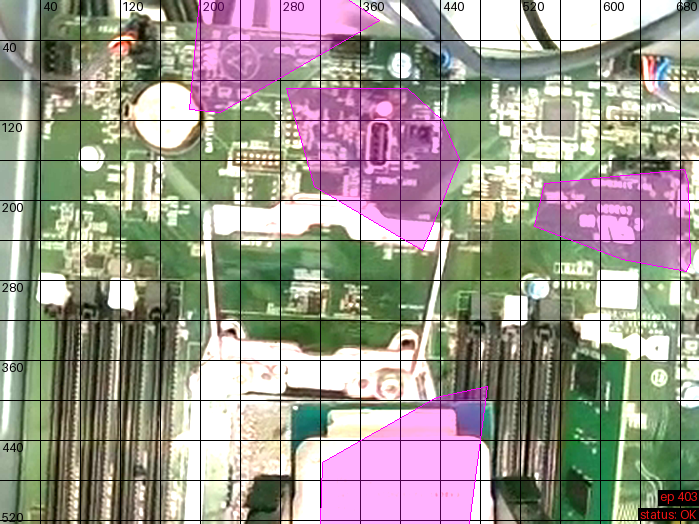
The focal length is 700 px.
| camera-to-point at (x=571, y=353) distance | 213 mm |
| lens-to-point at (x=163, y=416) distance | 218 mm |
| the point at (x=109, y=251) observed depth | 217 mm |
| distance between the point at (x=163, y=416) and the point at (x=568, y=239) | 139 mm |
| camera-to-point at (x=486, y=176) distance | 220 mm |
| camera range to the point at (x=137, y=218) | 217 mm |
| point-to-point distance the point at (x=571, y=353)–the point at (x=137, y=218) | 140 mm |
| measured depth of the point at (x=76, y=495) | 219 mm |
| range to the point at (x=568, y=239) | 221 mm |
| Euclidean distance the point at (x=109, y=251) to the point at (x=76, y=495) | 77 mm |
